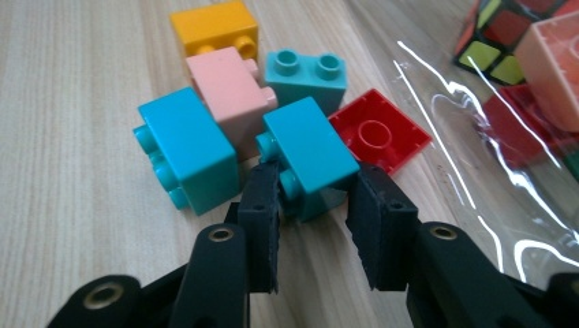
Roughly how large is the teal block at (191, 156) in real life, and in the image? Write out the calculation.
Real size: about 4.2 cm
Edges: (160, 98), (217, 204)
Size in pixels = sqrt((217 - 160)^2 + (204 - 98)^2) = 120 px
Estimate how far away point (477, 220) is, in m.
0.12
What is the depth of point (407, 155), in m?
0.11
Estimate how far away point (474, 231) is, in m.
0.12
